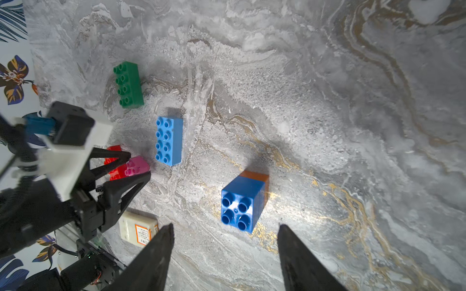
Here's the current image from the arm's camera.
Prompt: Roughly how long would you say the blue building block at pixel x=169, y=133 is in centimetres?
Response: 6.2 centimetres

Prompt: How wide is the blue building block at pixel x=169, y=133 where the fingers would close on it in centimetres?
Response: 3.6 centimetres

Prompt: Given the blue building block at pixel x=169, y=133 and the blue toy block at pixel x=243, y=194, return the one closer to the camera.
Response: the blue toy block

Prompt: What's the 3D distance the blue building block at pixel x=169, y=133 to the blue toy block at pixel x=243, y=194 in centimetres?
Response: 13.7 centimetres

